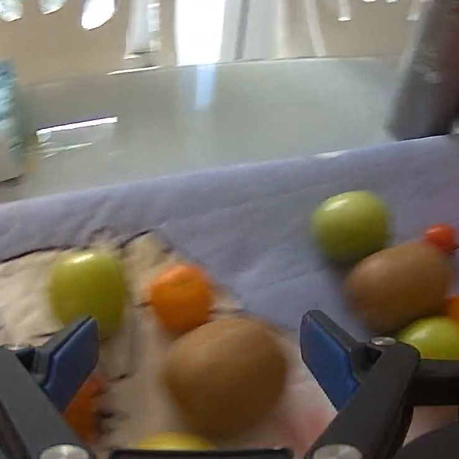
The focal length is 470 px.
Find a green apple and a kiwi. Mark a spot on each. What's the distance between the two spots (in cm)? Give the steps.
Green apple: pixel (88, 281), depth ≈ 23.9 cm
Kiwi: pixel (223, 372), depth ≈ 20.6 cm
Offset across the image ≈ 7.9 cm
Depth offset = 23.9 - 20.6 = 3.3 cm
Straight-line distance = √(offset across the image² + depth offset²) = √(7.9² + 3.3²) = 8.6 cm
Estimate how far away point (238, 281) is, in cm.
29.1
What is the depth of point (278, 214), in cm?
32.7
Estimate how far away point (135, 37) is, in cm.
59.0
